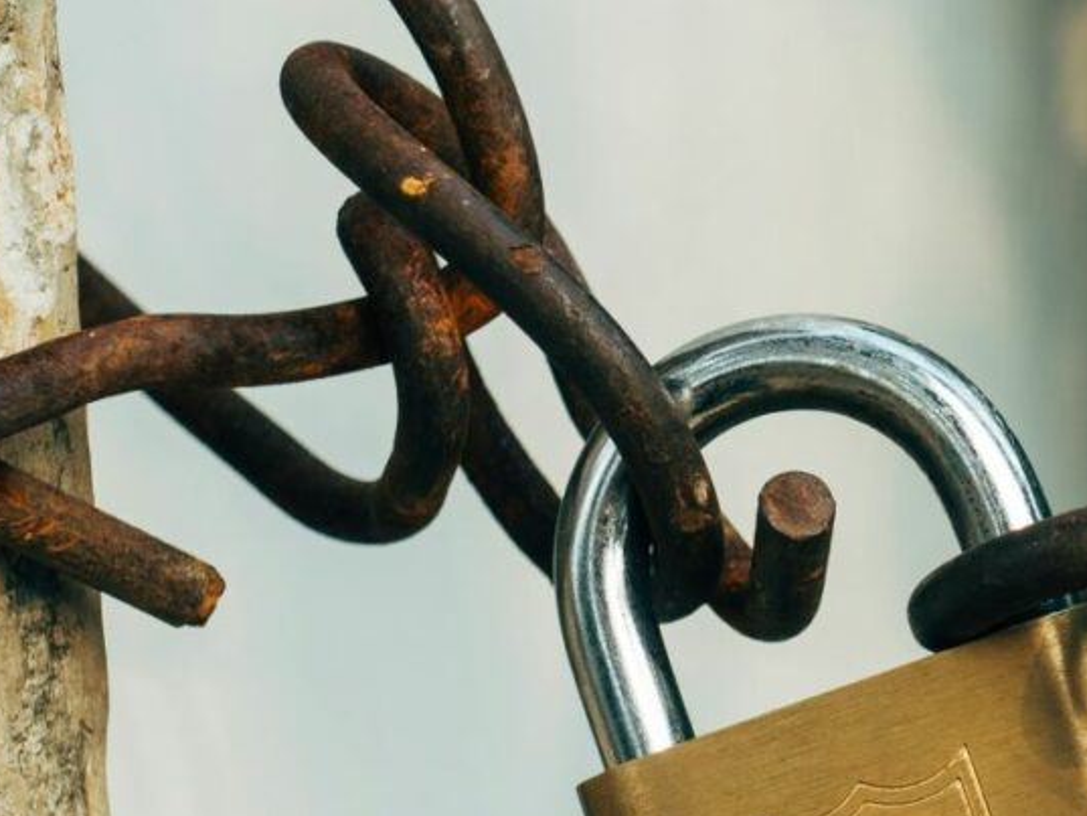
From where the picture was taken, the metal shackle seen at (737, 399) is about 31.9 centimeters away.
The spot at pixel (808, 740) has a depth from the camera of 32.4 centimeters.
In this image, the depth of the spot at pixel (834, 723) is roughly 32.3 centimeters.
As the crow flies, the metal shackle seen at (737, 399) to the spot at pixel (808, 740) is 3.0 centimeters.
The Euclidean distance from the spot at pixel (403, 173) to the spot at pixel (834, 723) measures 6.1 centimeters.
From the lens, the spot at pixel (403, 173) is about 30.0 centimeters away.
